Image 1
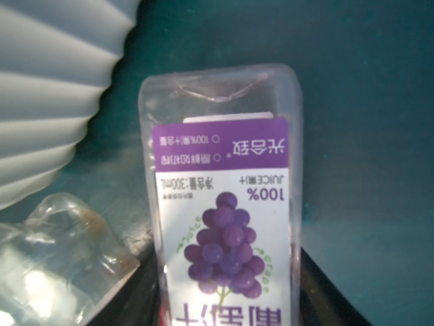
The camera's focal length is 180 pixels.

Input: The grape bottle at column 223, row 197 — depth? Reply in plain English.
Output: It's roughly 2.7 inches from the lens.
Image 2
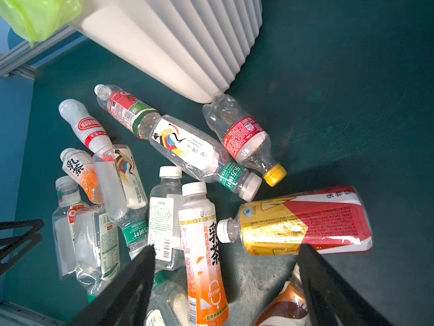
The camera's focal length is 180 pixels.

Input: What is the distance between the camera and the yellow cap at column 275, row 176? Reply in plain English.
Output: About 9.7 inches from the camera.
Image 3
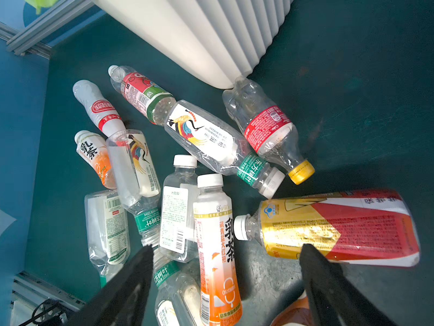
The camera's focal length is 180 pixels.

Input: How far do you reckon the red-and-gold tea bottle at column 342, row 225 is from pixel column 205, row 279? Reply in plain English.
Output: 7.3 inches
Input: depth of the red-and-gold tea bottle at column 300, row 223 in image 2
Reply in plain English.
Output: About 8.2 inches from the camera.
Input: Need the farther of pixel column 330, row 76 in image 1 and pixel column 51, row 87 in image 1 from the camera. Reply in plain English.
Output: Probably pixel column 330, row 76 in image 1.
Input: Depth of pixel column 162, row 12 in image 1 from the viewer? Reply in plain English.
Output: Looks like 3.9 inches.
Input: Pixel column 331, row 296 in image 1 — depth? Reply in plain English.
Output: Close to 2.5 inches.
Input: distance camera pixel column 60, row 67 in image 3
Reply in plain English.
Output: The camera is 24.6 inches from pixel column 60, row 67 in image 3.
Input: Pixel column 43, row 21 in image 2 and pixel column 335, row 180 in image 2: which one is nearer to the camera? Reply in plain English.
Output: Pixel column 43, row 21 in image 2, it seems.
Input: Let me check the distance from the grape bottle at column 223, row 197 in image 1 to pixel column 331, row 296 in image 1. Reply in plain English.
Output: Straight line: 1.9 inches.
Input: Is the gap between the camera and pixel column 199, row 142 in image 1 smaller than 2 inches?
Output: No
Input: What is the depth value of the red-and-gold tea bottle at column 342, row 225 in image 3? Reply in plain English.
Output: Roughly 7.1 inches.
